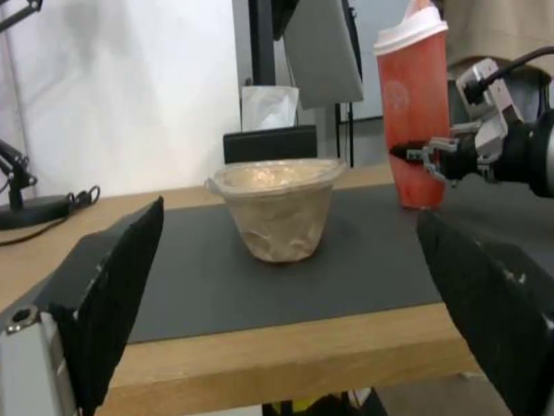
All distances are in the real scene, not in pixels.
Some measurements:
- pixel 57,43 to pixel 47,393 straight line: 92.1 centimeters
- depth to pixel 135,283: 10.3 centimeters
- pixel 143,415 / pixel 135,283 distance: 14.5 centimeters
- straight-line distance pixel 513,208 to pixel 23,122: 100.7 centimeters
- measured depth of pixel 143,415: 21.1 centimeters
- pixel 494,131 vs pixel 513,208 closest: Pixel 494,131
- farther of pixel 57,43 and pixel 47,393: Pixel 57,43
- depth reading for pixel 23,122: 78.2 centimeters
